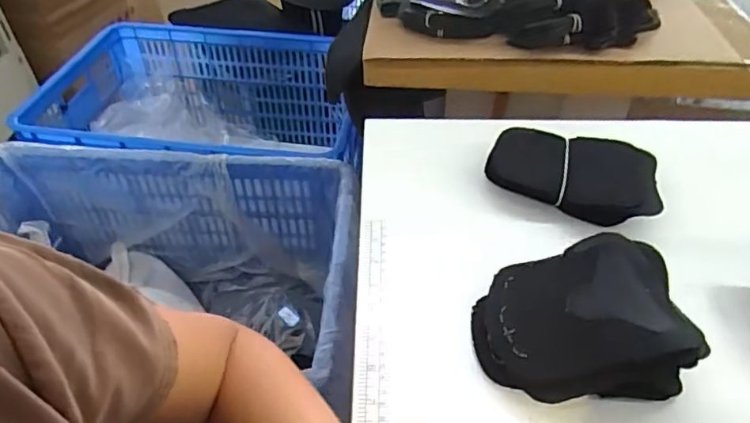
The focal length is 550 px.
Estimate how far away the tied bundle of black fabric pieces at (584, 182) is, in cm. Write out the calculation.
Edges: (484, 167), (658, 191)
Physical size ~ 17.0 cm
Apparent size = sqrt((658 - 484)**2 + (191 - 167)**2) = 176 px
Depth = focal length * physical size / apparent size = 550 * 17.0 / 176 = 53.1 cm
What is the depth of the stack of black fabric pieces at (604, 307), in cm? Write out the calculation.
Edges: (471, 334), (703, 334)
Physical size ~ 17.2 cm
Apparent size = 703 - 471 = 232 px
Depth = focal length * physical size / apparent size = 550 * 17.2 / 232 = 40.8 cm
